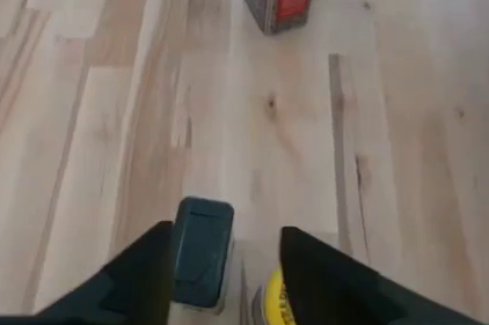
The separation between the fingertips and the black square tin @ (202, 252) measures 9.3 centimetres.
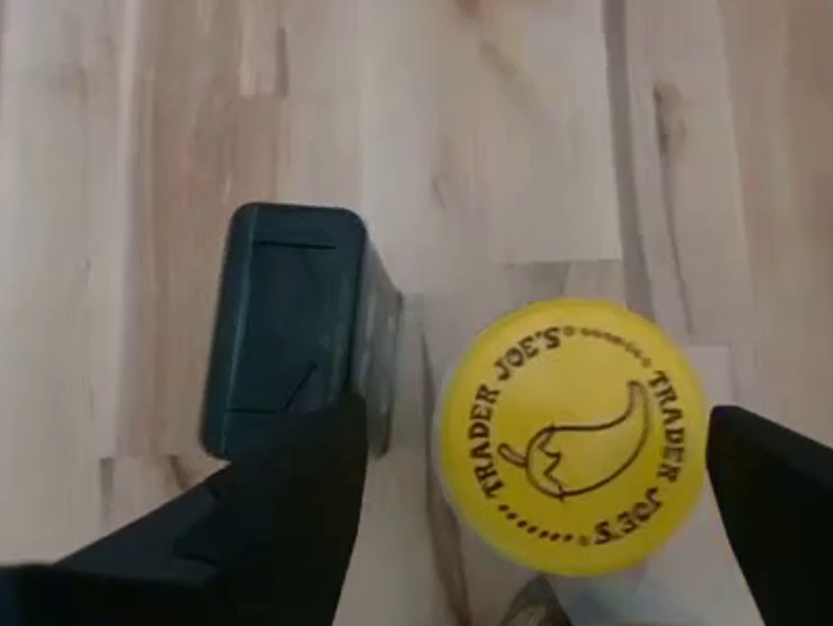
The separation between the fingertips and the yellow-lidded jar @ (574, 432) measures 1.0 centimetres.
